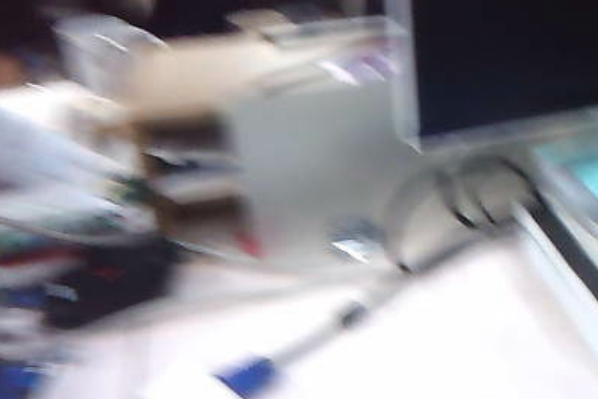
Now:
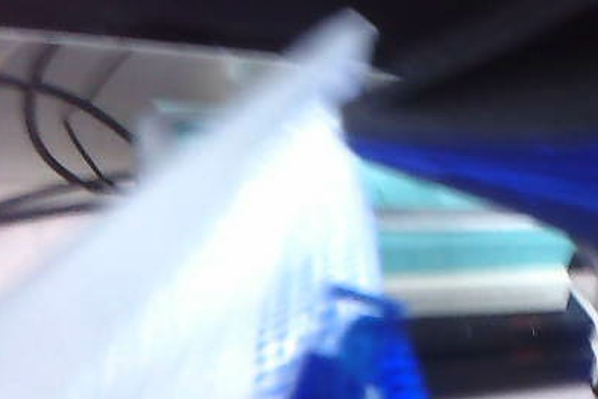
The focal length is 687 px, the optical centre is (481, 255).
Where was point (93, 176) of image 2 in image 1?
[487, 223]
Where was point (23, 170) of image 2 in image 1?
[437, 229]
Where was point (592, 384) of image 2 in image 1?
out of view
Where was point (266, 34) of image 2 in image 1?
out of view
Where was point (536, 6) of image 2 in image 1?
out of view
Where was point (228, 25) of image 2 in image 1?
out of view
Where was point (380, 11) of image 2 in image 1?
out of view
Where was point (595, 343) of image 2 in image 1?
out of view
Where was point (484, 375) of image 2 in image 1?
out of view
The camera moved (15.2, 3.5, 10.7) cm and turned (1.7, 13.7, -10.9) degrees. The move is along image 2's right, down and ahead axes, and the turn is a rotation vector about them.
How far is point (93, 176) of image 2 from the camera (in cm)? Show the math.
Match in image 1: (487, 223)
Lens distortion: small
With the camera's turn undone = (487, 223) rotated by (-1.7, -13.7, 10.9) degrees = (325, 229)
Disparity in x = 325 − 93 = 232 px
Pixels from centre = 325 − 481 = -156 px
Depth = (focal length × move right − pixels from centre × move ahead) / disparity = (687 × 15.2 − (-156) × 10.7) / 232 = (10442.4 − (-1669.2)) / 232 = 12111.6 / 232 = 52.2 cm
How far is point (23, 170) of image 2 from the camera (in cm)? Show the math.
Match in image 1: (437, 229)
Lens distortion: small
With the camera's turn undone = (437, 229) rotated by (-1.7, -13.7, 10.9) degrees = (271, 224)
Disparity in x = 271 − 23 = 248 px
Pixels from centre = 271 − 481 = -210 px
Depth = (focal length × move right − pixels from centre × move ahead) / disparity = (687 × 15.2 − (-210) × 10.7) / 248 = (10442.4 − (-2247)) / 248 = 12689.4 / 248 = 51.2 cm
